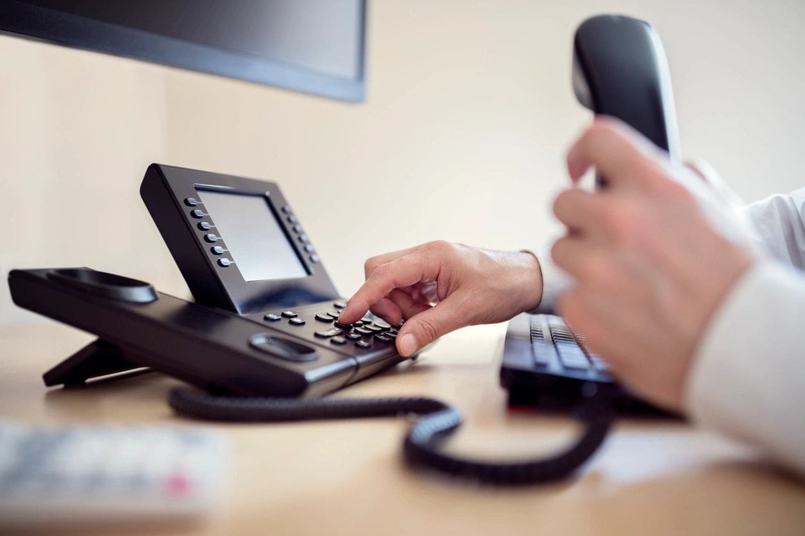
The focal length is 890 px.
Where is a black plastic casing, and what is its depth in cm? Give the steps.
Pixel: (182, 339)
Edges: (10, 288), (353, 380)
Size in pixels = √((353 - 10)² + (380 - 288)²) = 355 px
Physical size ≈ 22.8 cm
Depth = focal length × physical size / size in pixels = 890 × 22.8 / 355 = 57.2 cm
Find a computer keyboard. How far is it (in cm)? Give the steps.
Pixel: (559, 368)
Edges: (505, 342), (669, 415)
Size in pixels = √((669 - 505)² + (415 - 342)²) = 180 px
Physical size ≈ 11.2 cm
Depth = focal length × physical size / size in pixels = 890 × 11.2 / 180 = 55.4 cm
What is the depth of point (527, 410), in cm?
55.3
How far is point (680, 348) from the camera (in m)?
0.441
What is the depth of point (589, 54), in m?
0.638
